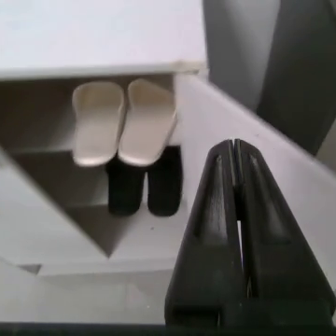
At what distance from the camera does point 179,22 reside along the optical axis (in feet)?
1.275

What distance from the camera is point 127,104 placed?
58.7 centimetres

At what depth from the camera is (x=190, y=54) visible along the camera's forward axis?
35.2cm

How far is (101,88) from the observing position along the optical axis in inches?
22.65

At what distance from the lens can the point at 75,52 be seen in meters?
0.377

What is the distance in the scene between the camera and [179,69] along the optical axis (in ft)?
1.168
